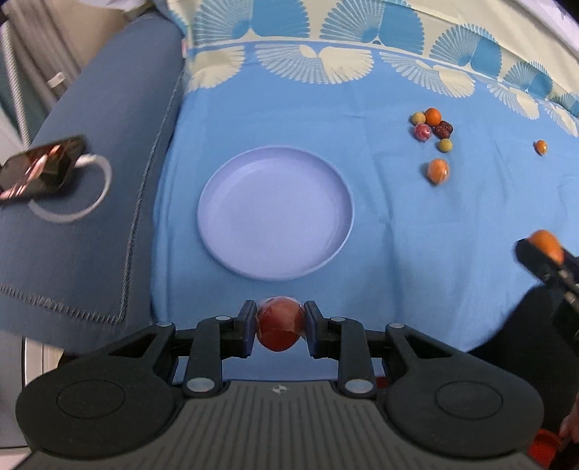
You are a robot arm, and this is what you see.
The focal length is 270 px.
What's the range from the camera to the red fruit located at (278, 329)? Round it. Maybe 14 cm.
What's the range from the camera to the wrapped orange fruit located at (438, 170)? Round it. Maybe 36 cm.
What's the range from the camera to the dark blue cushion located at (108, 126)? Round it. Maybe 27 cm.
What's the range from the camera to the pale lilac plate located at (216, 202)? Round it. Maybe 36 cm.
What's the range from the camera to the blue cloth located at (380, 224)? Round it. Maybe 35 cm.
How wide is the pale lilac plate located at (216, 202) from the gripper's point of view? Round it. 20 cm
